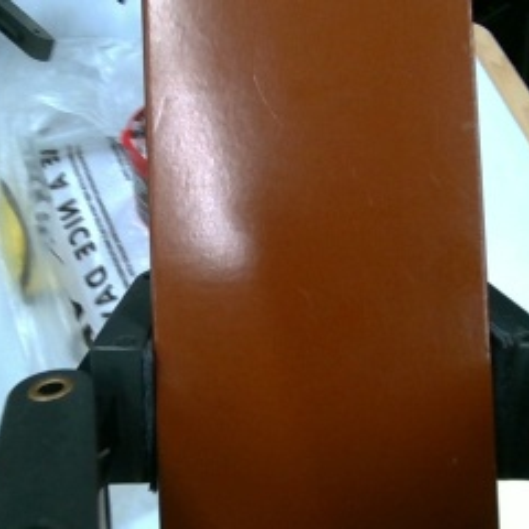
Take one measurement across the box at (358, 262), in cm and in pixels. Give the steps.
Actual size ≈ 5.0 cm
Opposite edges: (156, 270), (484, 258)
Size in the image = √((484 - 156)² + (270 - 258)²) = 328 px
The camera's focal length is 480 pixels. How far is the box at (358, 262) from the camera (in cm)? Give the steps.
Depth = focal length × actual size / size in the image = 480 × 5.0 / 328 = 7.3 cm
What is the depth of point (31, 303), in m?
0.278
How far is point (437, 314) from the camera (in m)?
0.072
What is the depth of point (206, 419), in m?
0.072
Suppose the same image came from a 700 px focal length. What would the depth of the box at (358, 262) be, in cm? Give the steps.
Depth = focal length × actual size / size in the image = 700 × 5.0 / 328 = 10.7 cm
